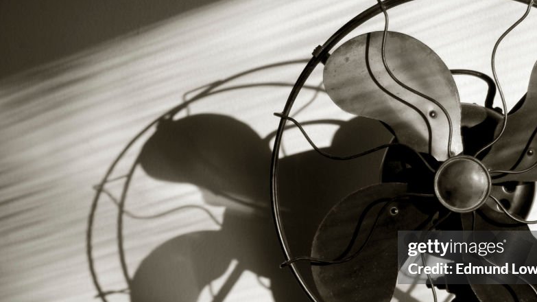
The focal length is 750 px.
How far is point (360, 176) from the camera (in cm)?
81.2
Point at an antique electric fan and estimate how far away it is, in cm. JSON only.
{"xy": [461, 184], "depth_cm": 60.0}
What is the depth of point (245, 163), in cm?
82.7
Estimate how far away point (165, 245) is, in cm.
83.5
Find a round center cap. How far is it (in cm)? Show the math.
Location: (462, 183)
Edges: (452, 211), (471, 156)
Size in pixels = √((471 − 452)² + (211 − 156)²) = 58 px
Actual size ≈ 4.6 cm
Depth = focal length × actual size / size in pixels = 750 × 4.6 / 58 = 59.5 cm
